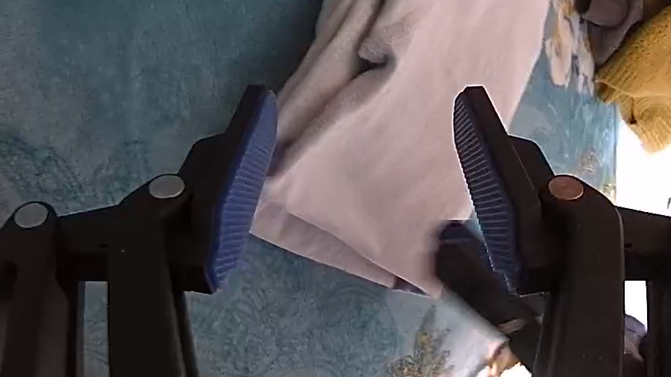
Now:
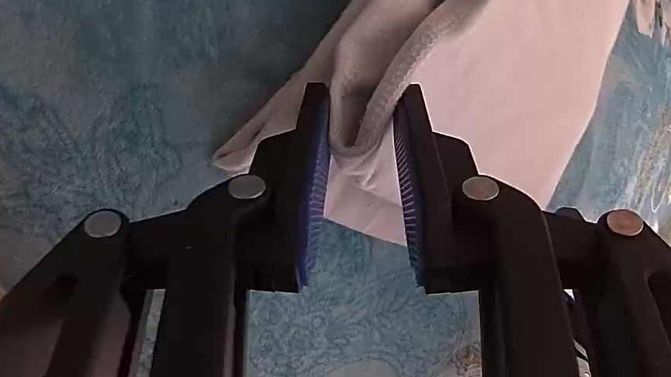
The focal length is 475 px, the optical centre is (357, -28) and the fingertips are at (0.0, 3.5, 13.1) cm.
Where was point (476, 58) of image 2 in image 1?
[386, 121]
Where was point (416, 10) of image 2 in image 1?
[335, 85]
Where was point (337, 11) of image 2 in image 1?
[281, 81]
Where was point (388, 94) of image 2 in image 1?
[307, 147]
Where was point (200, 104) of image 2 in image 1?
[176, 154]
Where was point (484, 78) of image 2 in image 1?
[397, 134]
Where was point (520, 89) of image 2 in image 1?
[432, 140]
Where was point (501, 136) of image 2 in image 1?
[416, 178]
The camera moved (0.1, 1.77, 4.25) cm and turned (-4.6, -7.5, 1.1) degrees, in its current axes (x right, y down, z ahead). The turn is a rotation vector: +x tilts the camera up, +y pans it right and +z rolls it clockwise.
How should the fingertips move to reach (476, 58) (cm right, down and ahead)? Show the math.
In image 1: (386, 121)
Lens distortion: too large to triangulate
Estimated depth ≈ 17.4 cm
Right of the camera ≈ 4.5 cm
Down from the camera ≈ 3.3 cm
Offset = (right, down, depth) − fingertips = (4.5, 3.3, 17.4) − (0.0, 3.5, 13.1) = (4.5, -0.2, 4.3) cm
Between the fingers? no
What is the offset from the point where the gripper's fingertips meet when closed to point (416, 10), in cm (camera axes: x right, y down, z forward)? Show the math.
In image 1: (335, 85)
Lens distortion: too large to triangulate
Estimated depth ≈ 14.7 cm
Right of the camera = (x − centre x) × depth ÷ focal length = (416 − 357) × 14.7 ÷ 475 = 1.8 cm
Down from the camera = (y − centre y) × depth ÷ focal length = (10 − (-28)) × 14.7 ÷ 475 = 1.2 cm
Offset = (right, down, depth) − fingertips = (1.8, 1.2, 14.7) − (0.0, 3.5, 13.1) = (1.8, -2.3, 1.6) cm
Between the fingers? no
